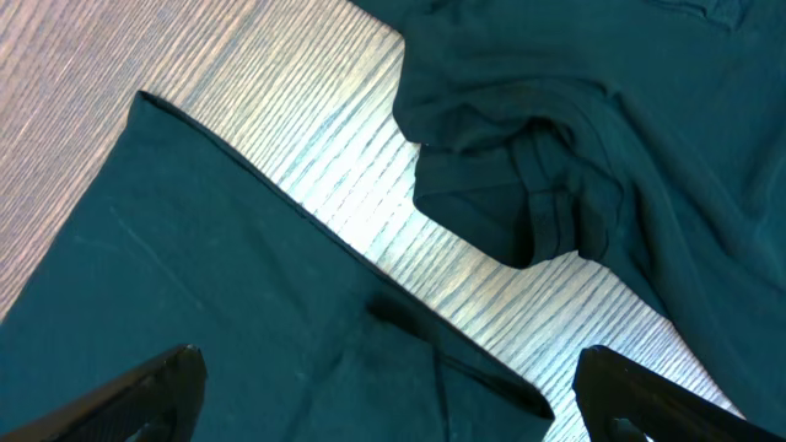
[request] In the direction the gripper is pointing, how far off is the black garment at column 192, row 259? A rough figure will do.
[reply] 6in
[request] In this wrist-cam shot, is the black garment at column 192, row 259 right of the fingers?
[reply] no
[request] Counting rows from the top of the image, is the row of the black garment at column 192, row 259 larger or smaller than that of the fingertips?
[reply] smaller
